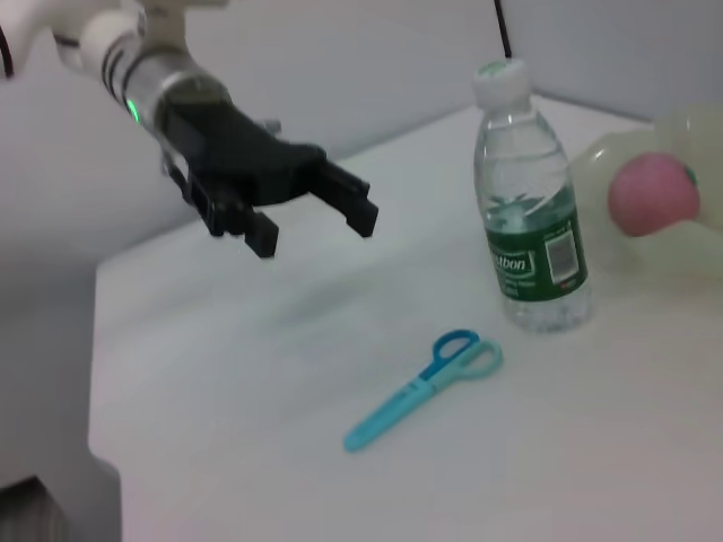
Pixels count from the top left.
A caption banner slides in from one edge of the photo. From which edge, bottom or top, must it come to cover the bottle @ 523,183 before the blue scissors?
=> top
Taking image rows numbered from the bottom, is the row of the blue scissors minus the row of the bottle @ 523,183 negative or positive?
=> negative
